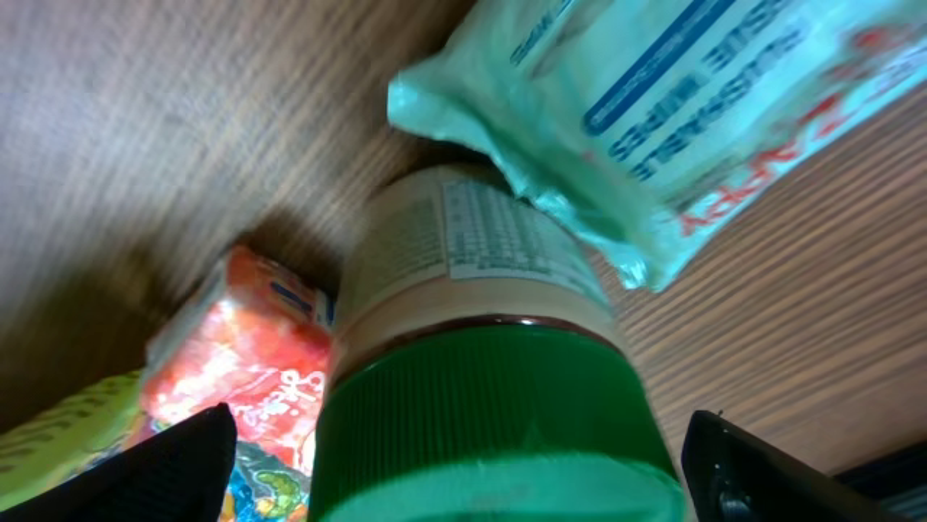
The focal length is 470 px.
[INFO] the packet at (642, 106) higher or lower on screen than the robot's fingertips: higher
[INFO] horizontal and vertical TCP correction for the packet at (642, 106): right by 0.03 m, up by 0.06 m
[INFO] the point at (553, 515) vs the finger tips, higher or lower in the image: lower
